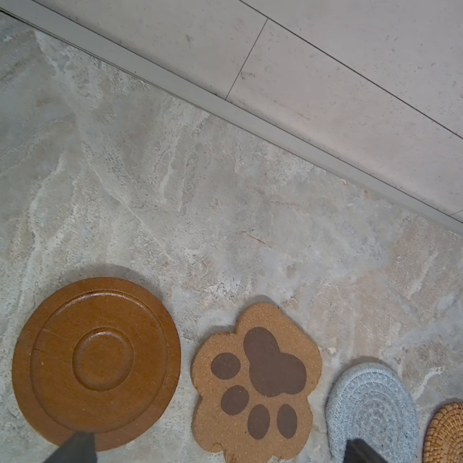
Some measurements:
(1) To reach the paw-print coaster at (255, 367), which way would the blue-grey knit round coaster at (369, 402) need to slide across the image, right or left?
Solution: left
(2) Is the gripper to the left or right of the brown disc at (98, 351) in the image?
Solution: right
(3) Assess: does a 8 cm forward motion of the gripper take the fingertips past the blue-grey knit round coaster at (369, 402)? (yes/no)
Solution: No
